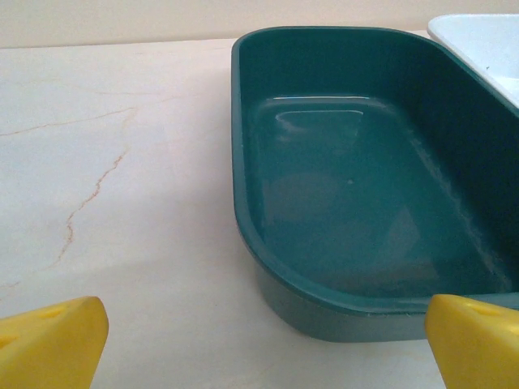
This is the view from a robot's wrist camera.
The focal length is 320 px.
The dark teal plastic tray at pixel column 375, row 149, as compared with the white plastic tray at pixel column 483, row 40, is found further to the left in the image.
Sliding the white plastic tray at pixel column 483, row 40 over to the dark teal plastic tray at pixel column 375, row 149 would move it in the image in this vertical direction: down.
